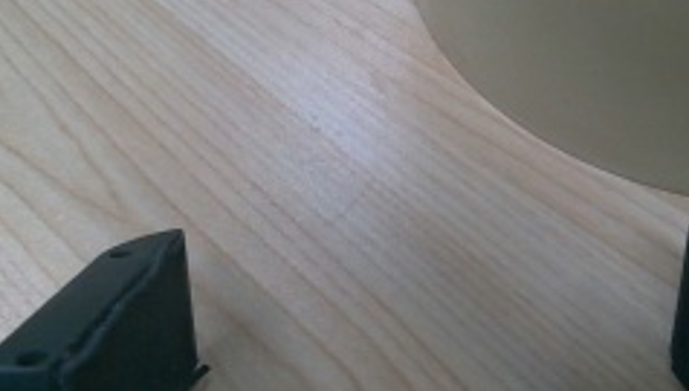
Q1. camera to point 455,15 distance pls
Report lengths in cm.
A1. 12.2

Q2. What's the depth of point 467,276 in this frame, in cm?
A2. 10.8

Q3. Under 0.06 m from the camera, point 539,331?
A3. no

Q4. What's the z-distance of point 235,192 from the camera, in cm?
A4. 11.9

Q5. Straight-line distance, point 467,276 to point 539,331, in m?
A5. 0.015

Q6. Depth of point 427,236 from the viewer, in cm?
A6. 11.3

